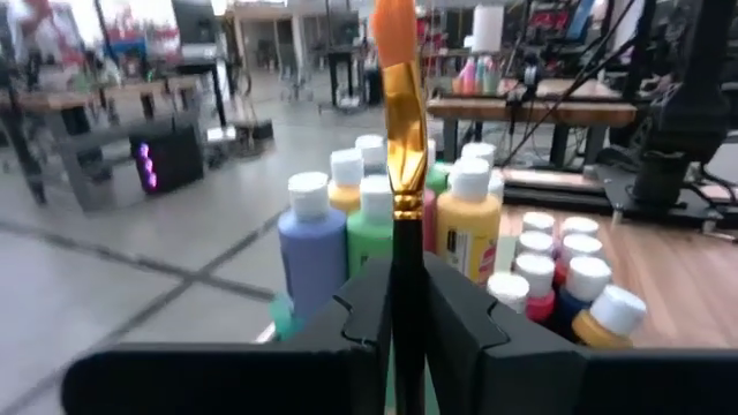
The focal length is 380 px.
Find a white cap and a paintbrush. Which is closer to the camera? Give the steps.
White cap: pixel (618, 309), depth ≈ 22.8 cm
Paintbrush: pixel (393, 19), depth ≈ 8.7 cm
Depths: 8.7 < 22.8
Closer to the camera: paintbrush
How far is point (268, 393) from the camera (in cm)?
3.6
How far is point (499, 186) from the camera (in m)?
0.316
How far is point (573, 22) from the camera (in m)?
2.547
